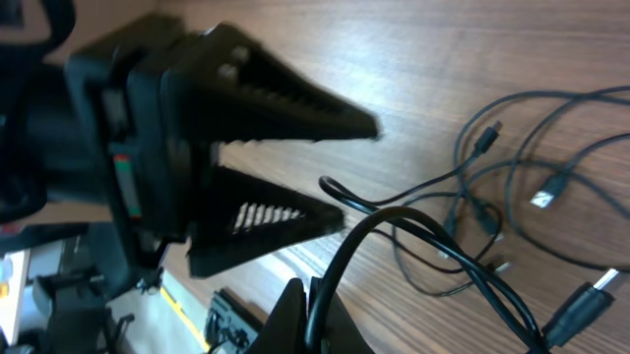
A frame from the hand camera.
### Depth of the spot at (313,72) from the viewer?
(a) 66.9 centimetres
(b) 101.4 centimetres
(c) 44.1 centimetres
c

### Guess how far the spot at (367,237) is from the lens.
(a) 39.2 centimetres
(b) 64.8 centimetres
a

### Please give distance of the spot at (367,237) from the spot at (313,72).
(a) 12.1 centimetres
(b) 87.6 centimetres
(c) 45.3 centimetres
(d) 23.4 centimetres
d

